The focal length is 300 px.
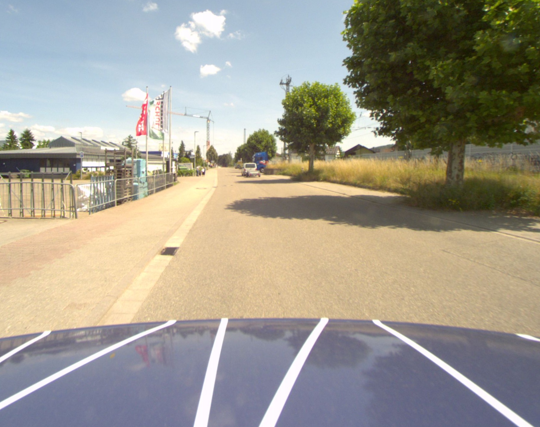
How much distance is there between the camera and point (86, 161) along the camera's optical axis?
1619 inches

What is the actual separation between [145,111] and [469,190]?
2152 cm

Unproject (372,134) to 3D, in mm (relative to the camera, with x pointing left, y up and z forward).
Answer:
(-4222, 3371, 12945)

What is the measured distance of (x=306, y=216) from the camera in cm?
996

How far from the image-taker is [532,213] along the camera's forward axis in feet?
30.6

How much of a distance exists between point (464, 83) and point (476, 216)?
13.0 feet

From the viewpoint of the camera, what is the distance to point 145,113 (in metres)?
22.2

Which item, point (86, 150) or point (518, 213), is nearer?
point (518, 213)

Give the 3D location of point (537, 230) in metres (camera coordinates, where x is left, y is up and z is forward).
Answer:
(-6.37, -0.30, 8.44)

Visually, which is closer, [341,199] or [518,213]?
[518,213]

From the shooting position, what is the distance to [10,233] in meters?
6.60

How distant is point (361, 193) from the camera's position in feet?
55.8

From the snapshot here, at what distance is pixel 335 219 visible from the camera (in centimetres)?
966

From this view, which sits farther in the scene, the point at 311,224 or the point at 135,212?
the point at 135,212

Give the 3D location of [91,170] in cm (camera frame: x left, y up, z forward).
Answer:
(2806, 654, 4201)

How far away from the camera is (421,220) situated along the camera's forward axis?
32.0 ft

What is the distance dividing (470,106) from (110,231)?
954 centimetres

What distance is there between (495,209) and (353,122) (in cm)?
1794

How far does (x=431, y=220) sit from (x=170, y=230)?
7495 millimetres

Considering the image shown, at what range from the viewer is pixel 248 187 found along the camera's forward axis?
2256 cm

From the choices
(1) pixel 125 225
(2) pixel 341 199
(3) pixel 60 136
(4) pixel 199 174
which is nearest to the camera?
(1) pixel 125 225

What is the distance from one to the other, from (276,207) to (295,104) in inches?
653

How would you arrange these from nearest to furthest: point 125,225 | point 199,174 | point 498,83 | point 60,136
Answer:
1. point 125,225
2. point 498,83
3. point 199,174
4. point 60,136
